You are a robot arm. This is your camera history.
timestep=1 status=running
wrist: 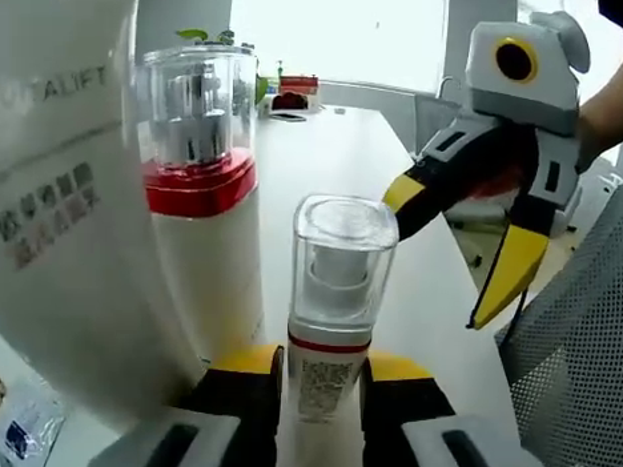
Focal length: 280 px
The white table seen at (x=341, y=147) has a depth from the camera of 658 mm.
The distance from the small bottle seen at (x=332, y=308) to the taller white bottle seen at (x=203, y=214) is 45 mm.
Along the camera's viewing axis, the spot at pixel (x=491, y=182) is 161 mm out.
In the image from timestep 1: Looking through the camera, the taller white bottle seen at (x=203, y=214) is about 77 mm away.
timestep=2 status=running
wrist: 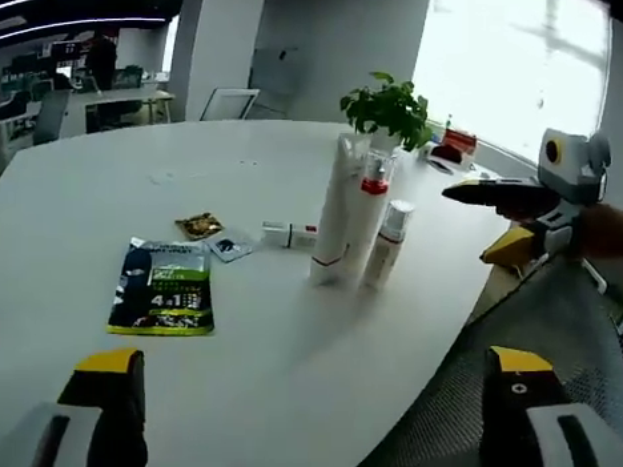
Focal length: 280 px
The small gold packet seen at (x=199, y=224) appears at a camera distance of 419 mm.
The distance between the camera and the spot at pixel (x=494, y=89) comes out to 1815 mm.
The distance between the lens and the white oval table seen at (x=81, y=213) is 367 mm.
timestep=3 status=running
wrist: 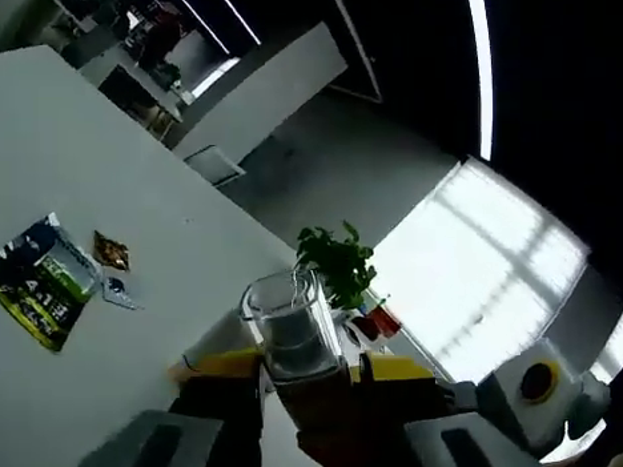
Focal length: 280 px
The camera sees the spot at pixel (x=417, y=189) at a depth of 2820 mm.
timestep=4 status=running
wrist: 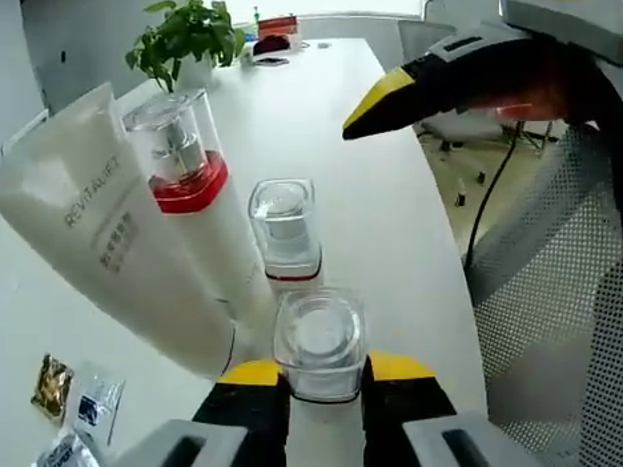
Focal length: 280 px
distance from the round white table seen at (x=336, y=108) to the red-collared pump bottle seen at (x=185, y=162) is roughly 459 mm
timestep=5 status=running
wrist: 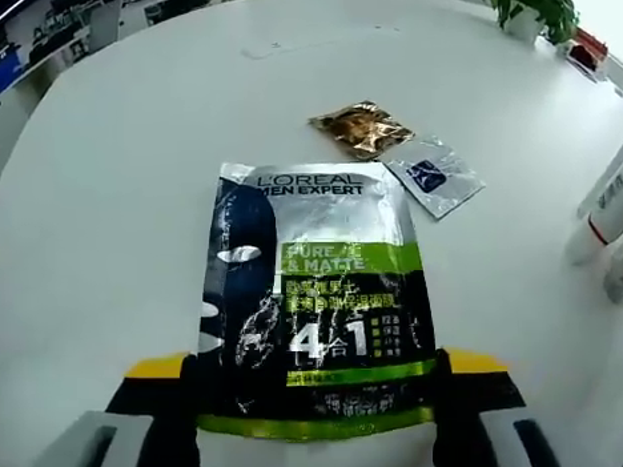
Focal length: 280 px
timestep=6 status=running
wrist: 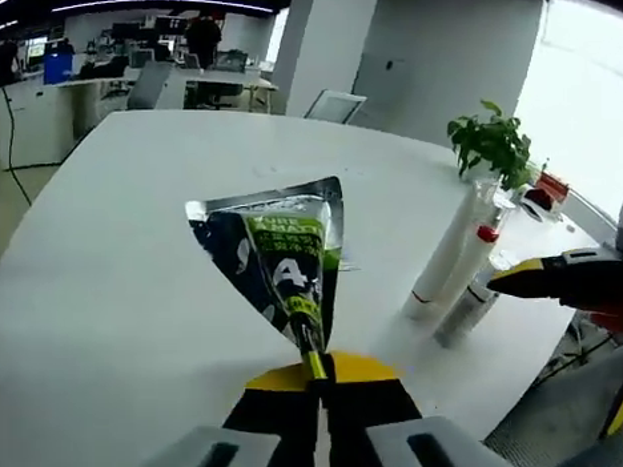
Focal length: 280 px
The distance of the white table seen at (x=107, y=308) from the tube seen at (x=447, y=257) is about 363 mm.
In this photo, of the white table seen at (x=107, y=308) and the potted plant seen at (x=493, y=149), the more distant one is the potted plant.
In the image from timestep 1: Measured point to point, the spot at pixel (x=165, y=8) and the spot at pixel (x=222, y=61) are 2960 mm apart.
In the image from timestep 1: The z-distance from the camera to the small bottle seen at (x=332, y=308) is 76 mm.
